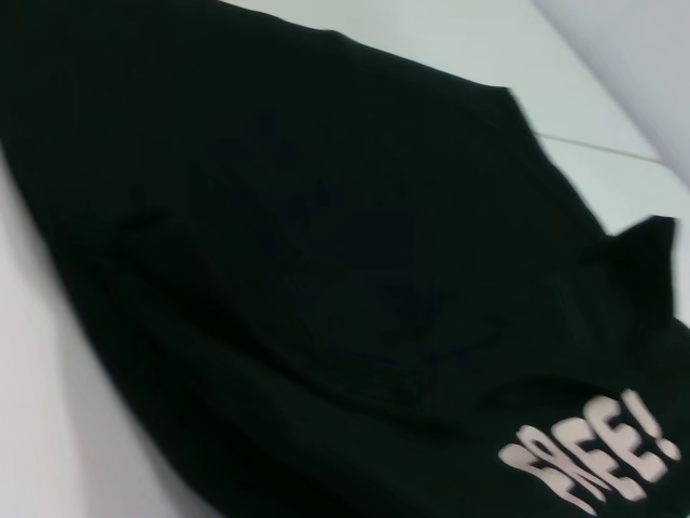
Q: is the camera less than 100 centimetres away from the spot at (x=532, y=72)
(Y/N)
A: Y
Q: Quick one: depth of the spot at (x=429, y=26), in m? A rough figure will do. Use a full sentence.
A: The range from the camera to the spot at (x=429, y=26) is 0.70 metres.
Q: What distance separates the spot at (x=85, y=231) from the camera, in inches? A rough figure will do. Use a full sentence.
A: From where the picture was taken, the spot at (x=85, y=231) is about 10 inches away.
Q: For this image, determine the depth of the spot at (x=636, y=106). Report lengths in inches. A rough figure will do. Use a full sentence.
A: The estimated depth of the spot at (x=636, y=106) from the camera is 36 inches.
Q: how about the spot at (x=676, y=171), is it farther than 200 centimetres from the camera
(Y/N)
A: N
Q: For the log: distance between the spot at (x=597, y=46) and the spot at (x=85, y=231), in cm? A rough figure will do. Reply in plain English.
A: Straight-line distance, the spot at (x=597, y=46) to the spot at (x=85, y=231): 89 centimetres.
